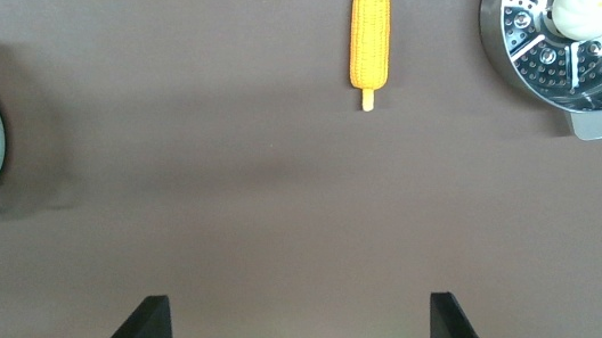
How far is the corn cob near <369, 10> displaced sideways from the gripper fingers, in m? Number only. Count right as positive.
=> +0.061
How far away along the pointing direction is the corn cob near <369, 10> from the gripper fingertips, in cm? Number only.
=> 38.9
